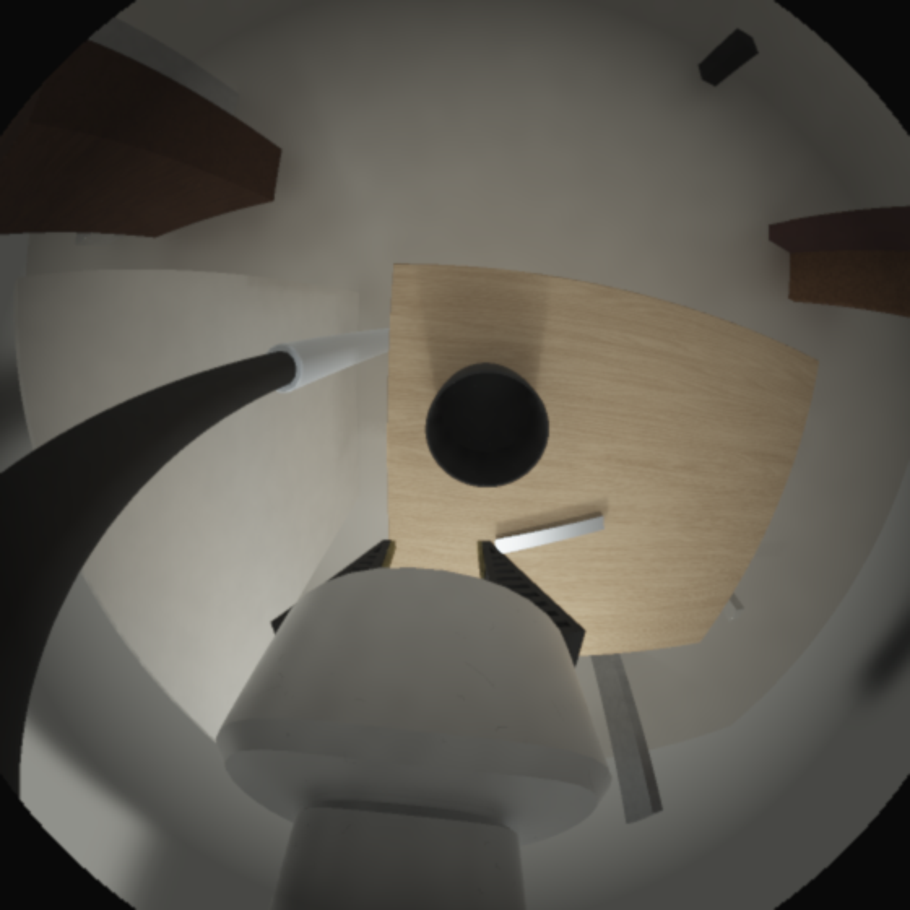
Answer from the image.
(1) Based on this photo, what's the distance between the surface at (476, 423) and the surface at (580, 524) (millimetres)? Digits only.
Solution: 282
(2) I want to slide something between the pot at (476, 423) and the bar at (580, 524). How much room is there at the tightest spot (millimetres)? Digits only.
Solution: 172
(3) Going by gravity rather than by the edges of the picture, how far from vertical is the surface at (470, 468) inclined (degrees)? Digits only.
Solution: 1
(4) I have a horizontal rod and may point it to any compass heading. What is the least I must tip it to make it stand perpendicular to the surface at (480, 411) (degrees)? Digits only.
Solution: 90
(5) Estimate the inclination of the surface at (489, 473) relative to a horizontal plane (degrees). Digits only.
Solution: 89
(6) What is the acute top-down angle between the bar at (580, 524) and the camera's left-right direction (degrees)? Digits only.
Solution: 15
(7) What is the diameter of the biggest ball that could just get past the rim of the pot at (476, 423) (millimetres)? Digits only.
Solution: 161
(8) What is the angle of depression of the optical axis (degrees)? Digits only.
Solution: 68
